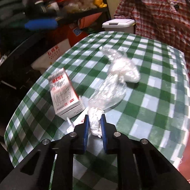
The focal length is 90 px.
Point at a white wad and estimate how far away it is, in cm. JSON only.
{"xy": [95, 124], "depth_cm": 11.8}
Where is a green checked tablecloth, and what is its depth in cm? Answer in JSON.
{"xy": [153, 102], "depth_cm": 14.8}
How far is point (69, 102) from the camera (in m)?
0.149
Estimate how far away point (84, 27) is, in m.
0.482
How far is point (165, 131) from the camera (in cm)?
10.9
